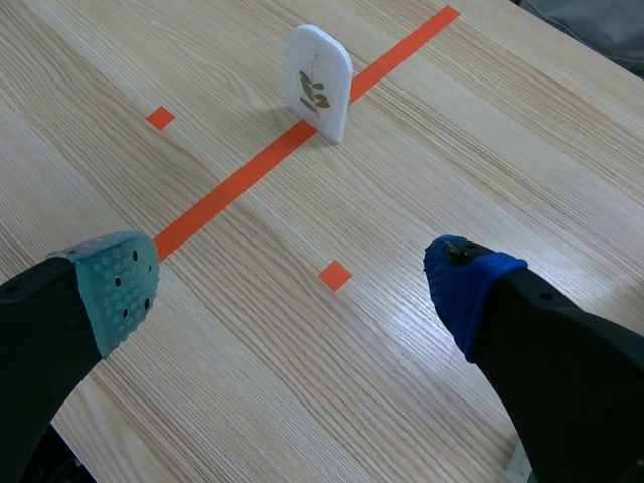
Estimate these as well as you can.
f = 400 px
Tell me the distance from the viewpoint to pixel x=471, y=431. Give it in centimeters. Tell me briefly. Around 27.6 centimeters.
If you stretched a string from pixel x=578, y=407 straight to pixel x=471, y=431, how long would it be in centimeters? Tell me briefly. Close to 23.8 centimeters.
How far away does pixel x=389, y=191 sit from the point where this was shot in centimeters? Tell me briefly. Roughly 34.8 centimeters from the viewpoint.
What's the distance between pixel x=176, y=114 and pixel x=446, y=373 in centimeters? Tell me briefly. Close to 32.4 centimeters.
